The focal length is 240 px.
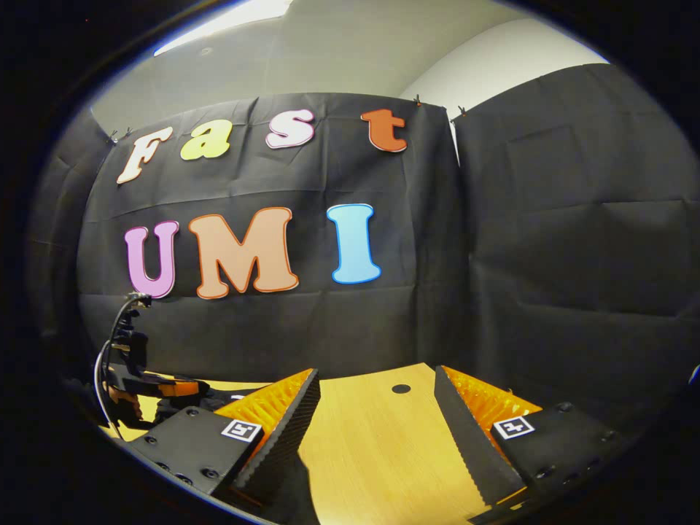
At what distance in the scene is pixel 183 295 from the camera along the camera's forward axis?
26.92 inches

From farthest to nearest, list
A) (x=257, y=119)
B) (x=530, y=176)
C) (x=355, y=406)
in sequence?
(x=257, y=119) → (x=530, y=176) → (x=355, y=406)

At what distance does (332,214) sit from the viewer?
2.746 ft

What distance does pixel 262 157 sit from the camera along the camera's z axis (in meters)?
0.82

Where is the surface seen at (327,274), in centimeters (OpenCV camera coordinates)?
(-7.7, 4.4, 80.8)

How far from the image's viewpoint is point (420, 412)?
44.8 cm

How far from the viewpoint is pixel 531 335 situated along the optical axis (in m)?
0.64

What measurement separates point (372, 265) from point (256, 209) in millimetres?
469

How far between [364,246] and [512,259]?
562 mm

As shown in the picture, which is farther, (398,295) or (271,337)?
(398,295)

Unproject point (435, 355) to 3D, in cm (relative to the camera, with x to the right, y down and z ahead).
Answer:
(34.7, 42.5, 86.7)

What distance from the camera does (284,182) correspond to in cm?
81.4

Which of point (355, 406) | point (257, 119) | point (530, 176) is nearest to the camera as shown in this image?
point (355, 406)

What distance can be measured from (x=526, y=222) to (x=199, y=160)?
1279mm

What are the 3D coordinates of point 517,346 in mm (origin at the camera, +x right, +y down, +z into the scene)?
(625, 345, 688)

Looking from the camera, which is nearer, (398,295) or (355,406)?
(355,406)

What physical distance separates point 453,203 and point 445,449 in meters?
1.01

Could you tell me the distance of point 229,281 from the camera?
2.391 feet

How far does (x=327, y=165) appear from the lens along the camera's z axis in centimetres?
85.1

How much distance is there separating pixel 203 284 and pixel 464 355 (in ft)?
3.61

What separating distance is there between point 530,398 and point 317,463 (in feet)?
2.67

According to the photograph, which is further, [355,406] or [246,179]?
[246,179]

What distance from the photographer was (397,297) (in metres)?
0.84
